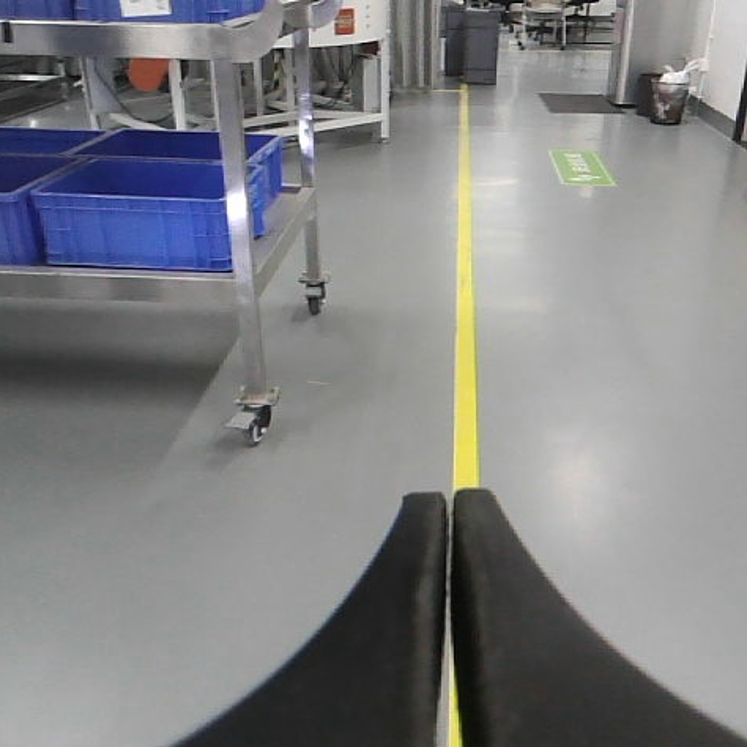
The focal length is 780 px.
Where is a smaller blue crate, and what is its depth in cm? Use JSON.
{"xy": [115, 213], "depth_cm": 168.5}
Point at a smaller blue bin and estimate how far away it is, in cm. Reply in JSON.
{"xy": [10, 141], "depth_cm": 221.3}
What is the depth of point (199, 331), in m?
2.321
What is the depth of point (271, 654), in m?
1.267
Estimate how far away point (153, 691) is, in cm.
119.7
